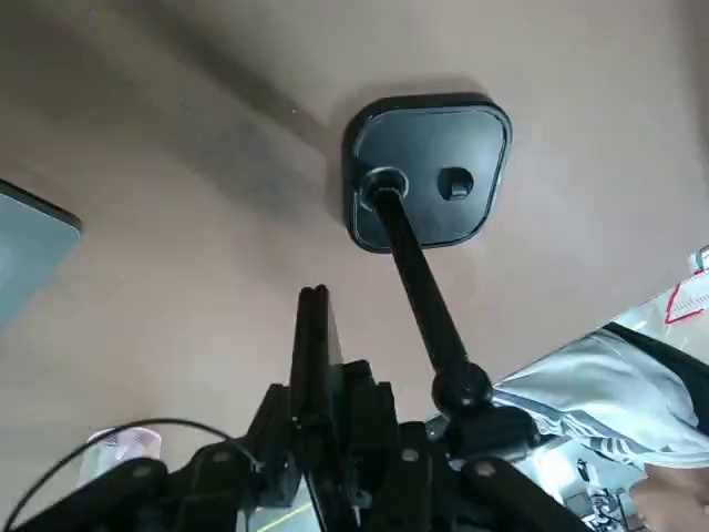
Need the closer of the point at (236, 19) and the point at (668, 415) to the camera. the point at (236, 19)
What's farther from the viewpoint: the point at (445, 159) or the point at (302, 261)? the point at (302, 261)
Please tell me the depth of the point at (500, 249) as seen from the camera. 16.5 inches
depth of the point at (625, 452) 28.9 inches
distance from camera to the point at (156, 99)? 10.0 inches
